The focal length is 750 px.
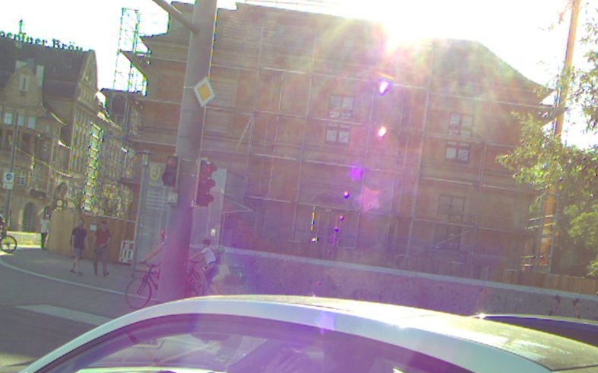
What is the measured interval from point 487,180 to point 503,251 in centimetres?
353

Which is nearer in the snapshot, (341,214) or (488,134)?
(488,134)

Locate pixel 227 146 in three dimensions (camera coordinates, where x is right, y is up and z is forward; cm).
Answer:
(-357, 188, 3873)

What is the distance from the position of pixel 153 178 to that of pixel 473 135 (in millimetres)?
16984

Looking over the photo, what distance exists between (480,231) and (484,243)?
63cm

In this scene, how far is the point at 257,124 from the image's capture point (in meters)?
38.8

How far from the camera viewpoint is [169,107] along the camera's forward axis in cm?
3905

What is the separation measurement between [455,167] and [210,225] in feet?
47.7

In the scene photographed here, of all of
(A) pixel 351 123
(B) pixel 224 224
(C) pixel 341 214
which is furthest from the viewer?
(C) pixel 341 214

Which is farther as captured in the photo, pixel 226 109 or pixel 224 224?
pixel 226 109

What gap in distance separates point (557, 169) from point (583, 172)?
314mm

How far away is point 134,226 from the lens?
34627 millimetres

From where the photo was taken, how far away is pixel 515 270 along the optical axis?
123ft

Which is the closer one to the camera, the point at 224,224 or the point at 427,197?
the point at 224,224

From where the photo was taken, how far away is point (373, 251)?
3724 cm

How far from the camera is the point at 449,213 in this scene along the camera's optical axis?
124 feet

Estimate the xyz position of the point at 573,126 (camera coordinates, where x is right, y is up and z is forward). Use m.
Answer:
(3.61, 0.75, 9.92)

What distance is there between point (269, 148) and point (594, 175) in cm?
2937

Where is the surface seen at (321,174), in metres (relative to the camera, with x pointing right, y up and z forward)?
(1.18, 0.53, 37.60)

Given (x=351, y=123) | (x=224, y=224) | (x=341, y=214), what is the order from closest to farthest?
1. (x=224, y=224)
2. (x=351, y=123)
3. (x=341, y=214)

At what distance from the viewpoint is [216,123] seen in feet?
127

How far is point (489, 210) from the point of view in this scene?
3794 cm

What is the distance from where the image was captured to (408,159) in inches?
1511
